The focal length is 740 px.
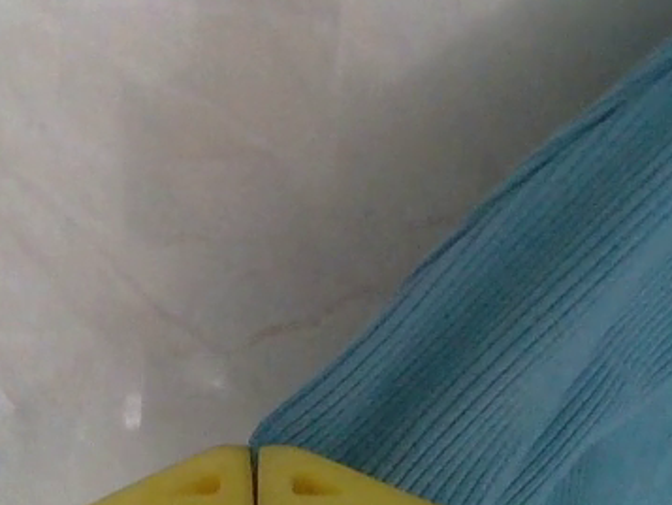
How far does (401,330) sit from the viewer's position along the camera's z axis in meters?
0.126

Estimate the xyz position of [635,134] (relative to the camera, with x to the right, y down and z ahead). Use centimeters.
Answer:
(5.3, -2.1, 13.6)

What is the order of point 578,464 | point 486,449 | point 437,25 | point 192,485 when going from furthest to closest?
point 578,464 > point 437,25 > point 486,449 > point 192,485

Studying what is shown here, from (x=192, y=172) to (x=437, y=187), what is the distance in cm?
5.0

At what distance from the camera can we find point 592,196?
0.134 metres

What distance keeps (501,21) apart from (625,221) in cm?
4.4

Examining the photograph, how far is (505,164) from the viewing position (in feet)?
0.508

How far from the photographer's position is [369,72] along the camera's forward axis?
0.475ft

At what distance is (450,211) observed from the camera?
15.7 centimetres

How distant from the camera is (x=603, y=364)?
149 millimetres

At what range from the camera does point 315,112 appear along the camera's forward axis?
0.479 feet

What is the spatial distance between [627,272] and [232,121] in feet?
0.255

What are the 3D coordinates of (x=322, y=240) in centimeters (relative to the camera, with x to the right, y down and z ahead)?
(-0.3, -0.3, 15.6)

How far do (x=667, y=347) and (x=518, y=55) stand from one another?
0.064 meters

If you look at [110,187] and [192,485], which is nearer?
[192,485]

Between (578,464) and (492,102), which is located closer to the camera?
(492,102)

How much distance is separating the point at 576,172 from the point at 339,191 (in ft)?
0.148

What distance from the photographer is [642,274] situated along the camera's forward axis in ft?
0.462

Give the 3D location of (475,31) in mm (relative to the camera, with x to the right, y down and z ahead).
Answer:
(27, -43, 144)

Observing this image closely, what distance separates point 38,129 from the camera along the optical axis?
0.461 ft

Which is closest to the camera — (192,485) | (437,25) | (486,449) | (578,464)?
(192,485)
